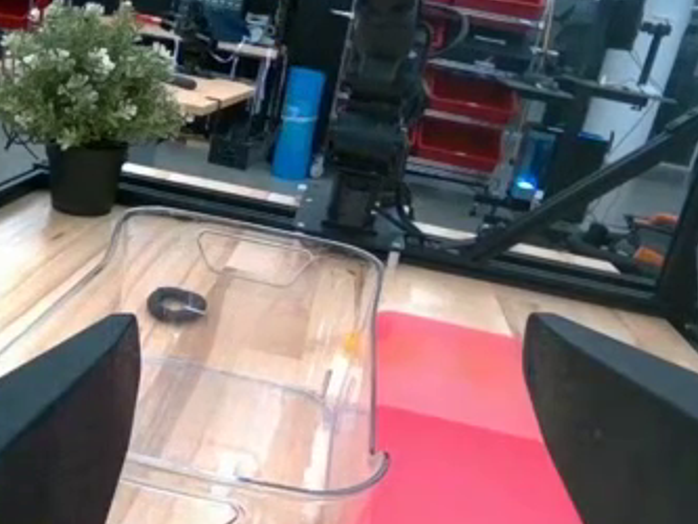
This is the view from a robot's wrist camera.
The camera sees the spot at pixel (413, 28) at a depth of 65 centimetres.
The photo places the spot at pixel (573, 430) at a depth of 10 centimetres.
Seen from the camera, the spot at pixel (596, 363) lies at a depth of 9 centimetres.
